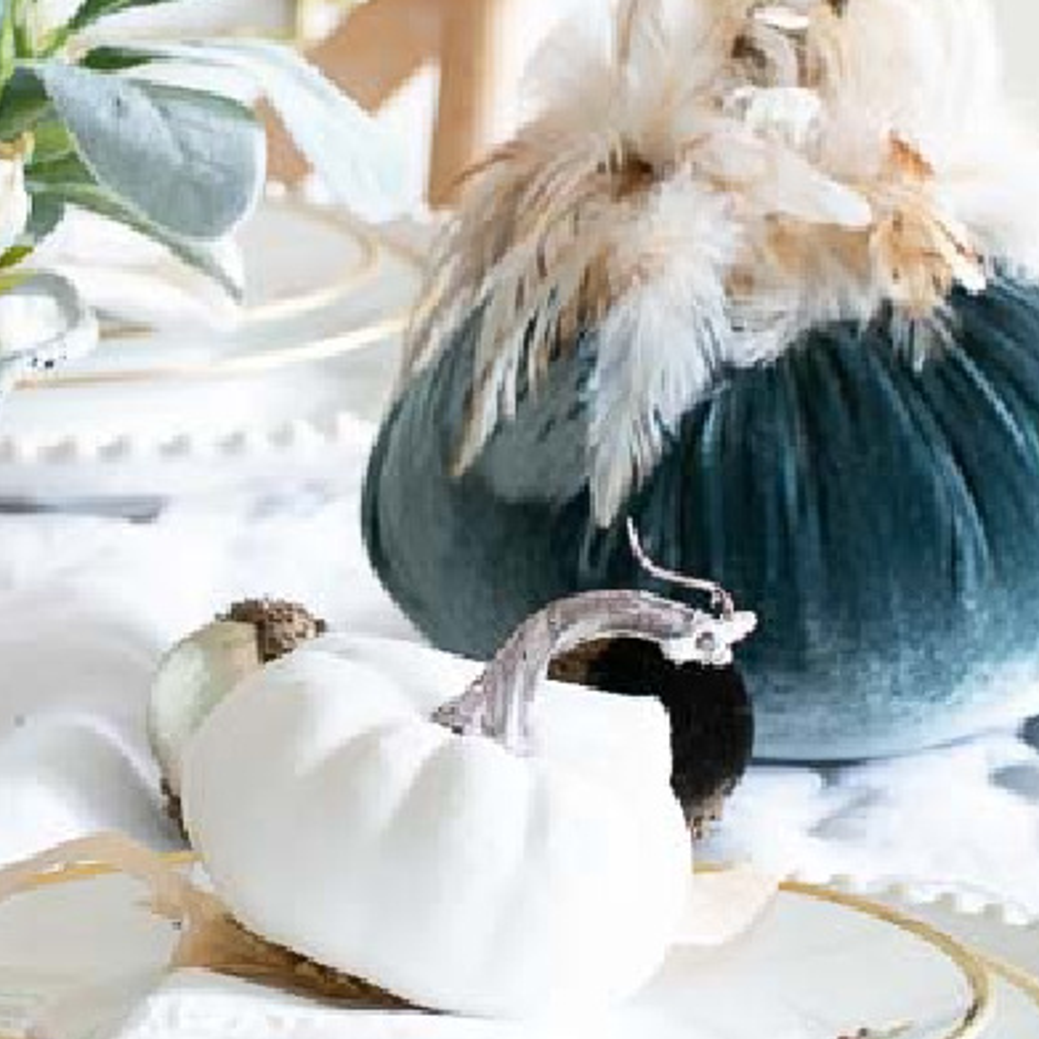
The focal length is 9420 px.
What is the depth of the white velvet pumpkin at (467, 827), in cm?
175.6
